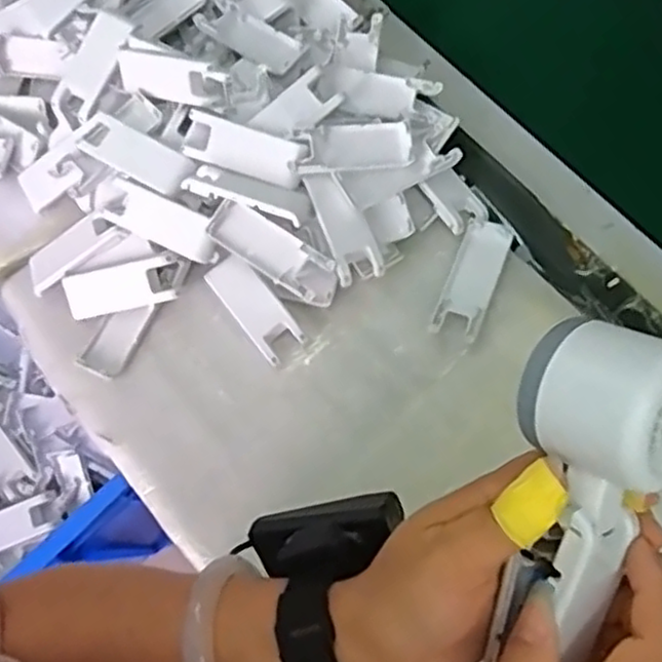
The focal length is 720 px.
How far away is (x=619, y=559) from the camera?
0.288 meters

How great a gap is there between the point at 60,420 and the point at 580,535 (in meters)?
0.612

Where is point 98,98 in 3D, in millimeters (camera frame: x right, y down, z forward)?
(-205, -205, 640)

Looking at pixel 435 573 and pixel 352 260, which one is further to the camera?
pixel 352 260

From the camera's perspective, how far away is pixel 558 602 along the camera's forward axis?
0.916ft

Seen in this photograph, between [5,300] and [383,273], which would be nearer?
[383,273]

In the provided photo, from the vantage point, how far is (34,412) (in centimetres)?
77.1

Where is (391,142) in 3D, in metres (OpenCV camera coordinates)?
(0.050, -0.157, 0.596)

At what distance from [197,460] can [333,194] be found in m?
0.241

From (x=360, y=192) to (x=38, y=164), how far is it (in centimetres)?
29.1

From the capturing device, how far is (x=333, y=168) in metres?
0.587

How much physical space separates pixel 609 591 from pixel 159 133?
50.0cm

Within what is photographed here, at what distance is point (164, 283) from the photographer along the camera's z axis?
0.625 metres

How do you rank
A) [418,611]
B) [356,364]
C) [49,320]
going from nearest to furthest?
[418,611]
[356,364]
[49,320]

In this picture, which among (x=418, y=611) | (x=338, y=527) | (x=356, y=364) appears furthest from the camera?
(x=356, y=364)

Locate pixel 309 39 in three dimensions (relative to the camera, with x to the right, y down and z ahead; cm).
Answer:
(-1.9, -26.0, 64.0)

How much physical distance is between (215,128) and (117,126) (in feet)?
0.301

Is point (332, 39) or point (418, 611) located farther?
point (332, 39)

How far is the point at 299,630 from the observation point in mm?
299

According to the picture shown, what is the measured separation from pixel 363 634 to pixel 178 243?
0.398 m

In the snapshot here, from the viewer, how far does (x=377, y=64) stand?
62.8 cm

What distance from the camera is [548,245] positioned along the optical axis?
1.959 ft

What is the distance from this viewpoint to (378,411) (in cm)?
57.1
